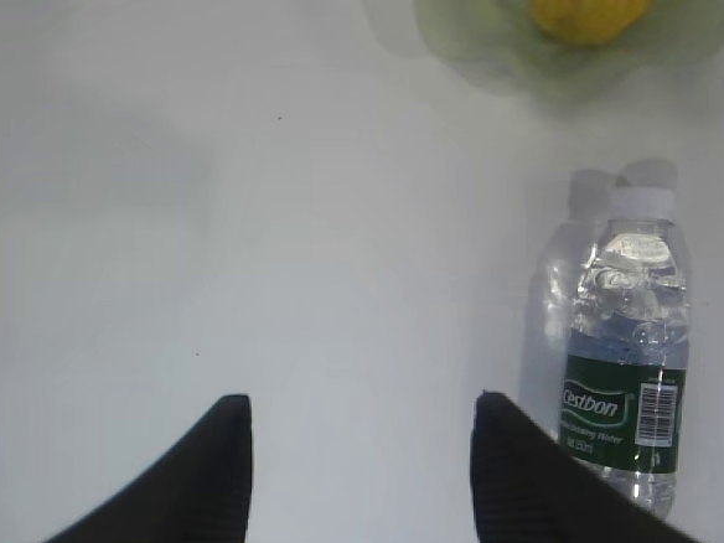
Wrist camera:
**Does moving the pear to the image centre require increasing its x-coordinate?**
No

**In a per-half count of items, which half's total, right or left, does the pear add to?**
Right

